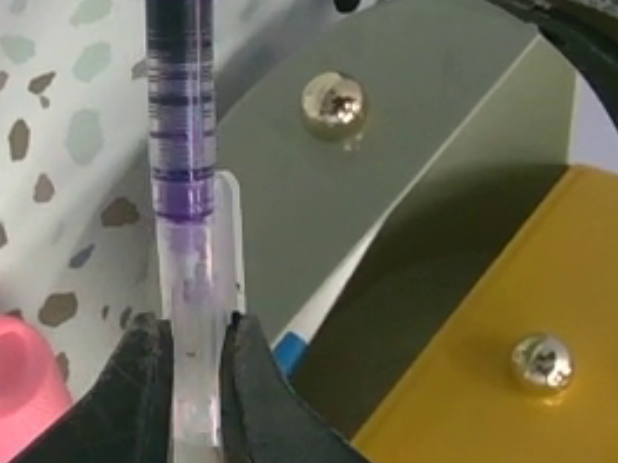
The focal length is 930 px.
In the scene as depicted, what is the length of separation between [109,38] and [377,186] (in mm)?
97

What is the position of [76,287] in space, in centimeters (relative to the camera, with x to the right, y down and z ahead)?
(-8.5, 2.0, 33.0)

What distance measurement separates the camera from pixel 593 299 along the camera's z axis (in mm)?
366

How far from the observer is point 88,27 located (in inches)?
11.10

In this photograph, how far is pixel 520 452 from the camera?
329 millimetres

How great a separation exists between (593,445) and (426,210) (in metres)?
0.146

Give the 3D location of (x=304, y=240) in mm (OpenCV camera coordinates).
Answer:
(-2, 3, 283)

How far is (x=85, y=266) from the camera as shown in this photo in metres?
0.328

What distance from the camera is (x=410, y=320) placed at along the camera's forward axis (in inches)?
17.25

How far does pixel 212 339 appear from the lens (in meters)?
0.145

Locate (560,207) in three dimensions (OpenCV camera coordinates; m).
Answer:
(0.103, -0.010, 0.397)

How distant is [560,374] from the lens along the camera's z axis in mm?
336

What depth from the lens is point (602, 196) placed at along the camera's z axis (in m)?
0.398

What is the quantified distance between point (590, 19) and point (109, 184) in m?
0.210

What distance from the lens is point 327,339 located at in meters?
0.435

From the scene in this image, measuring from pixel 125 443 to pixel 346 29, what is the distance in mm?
276

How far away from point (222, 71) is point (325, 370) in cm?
14.8

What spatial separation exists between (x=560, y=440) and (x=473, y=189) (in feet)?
0.458
